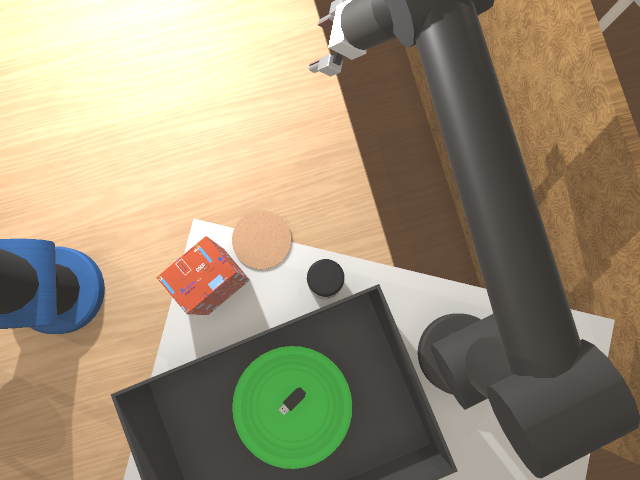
the box seen at (203, 278) z-depth (mm): 853
the plate seen at (300, 425) z-depth (mm): 986
straight-line distance the spot at pixel (346, 365) to the plate seen at (300, 425) (mm): 116
the spot at pixel (313, 347) camera depth (mm): 1005
sensor-to-plug seen at (292, 400) distance (mm): 983
distance from camera to the coaster seen at (261, 239) (mm): 1024
the spot at pixel (287, 250) camera depth (mm): 1022
distance from camera to the spot at pixel (346, 365) (mm): 1001
